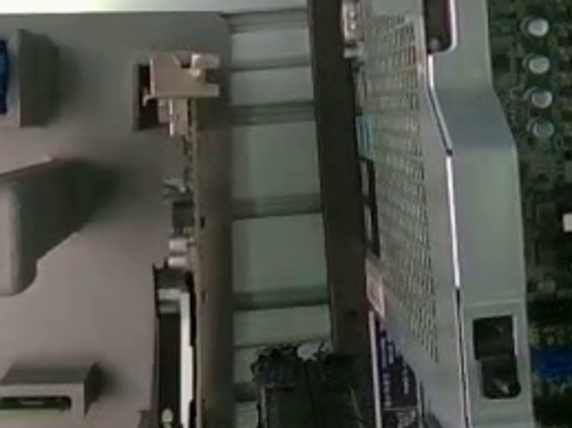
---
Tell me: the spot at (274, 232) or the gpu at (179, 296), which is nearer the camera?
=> the gpu at (179, 296)
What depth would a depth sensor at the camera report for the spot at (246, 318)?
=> about 14.9 in
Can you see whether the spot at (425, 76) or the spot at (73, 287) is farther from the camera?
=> the spot at (73, 287)
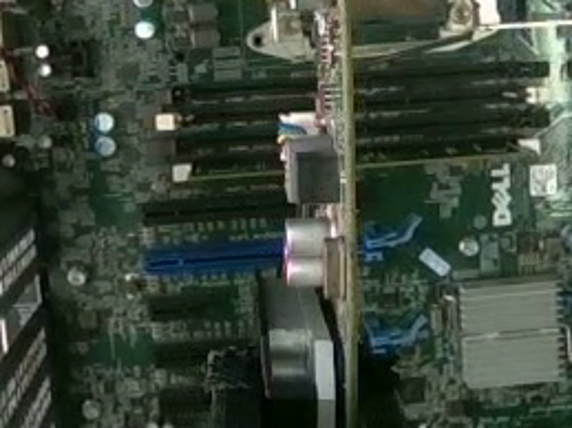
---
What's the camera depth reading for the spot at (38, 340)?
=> about 13.6 in
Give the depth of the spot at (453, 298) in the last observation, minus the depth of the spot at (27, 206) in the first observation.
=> 5.6 in
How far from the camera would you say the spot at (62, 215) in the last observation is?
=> about 14.2 in
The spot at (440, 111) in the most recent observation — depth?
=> about 14.0 in
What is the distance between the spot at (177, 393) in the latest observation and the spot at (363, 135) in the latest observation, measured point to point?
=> about 5.3 in
